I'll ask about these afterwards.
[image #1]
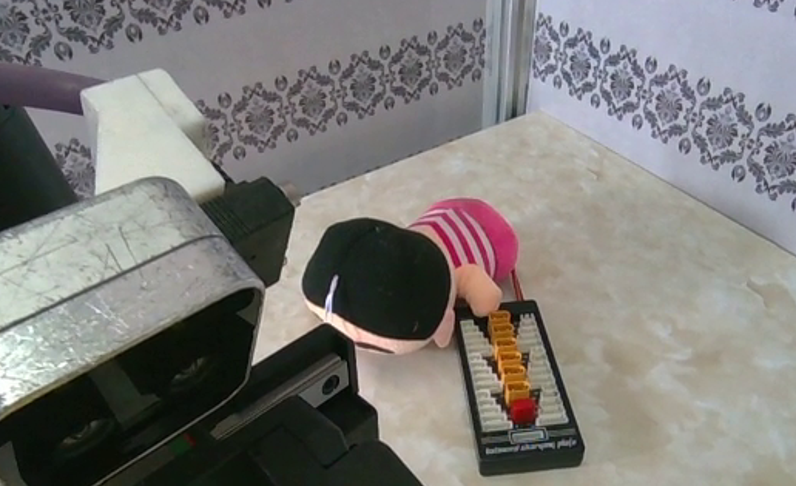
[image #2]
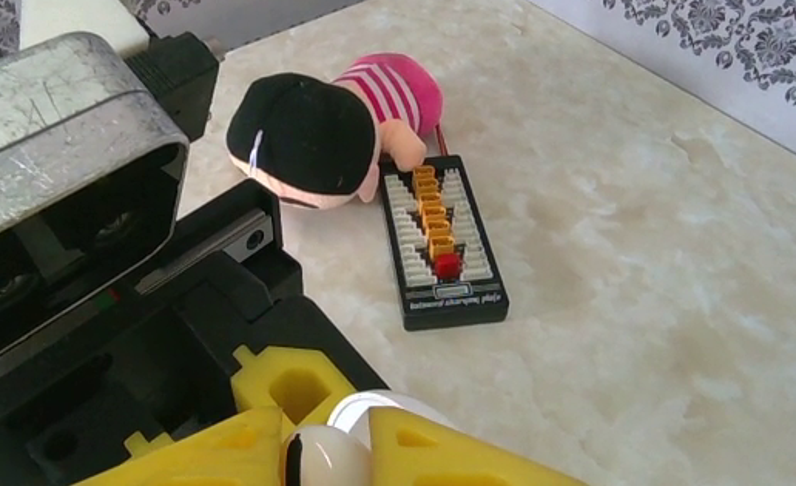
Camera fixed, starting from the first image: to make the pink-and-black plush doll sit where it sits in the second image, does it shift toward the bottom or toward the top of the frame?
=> Toward the top
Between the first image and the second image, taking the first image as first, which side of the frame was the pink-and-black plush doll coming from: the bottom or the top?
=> The bottom
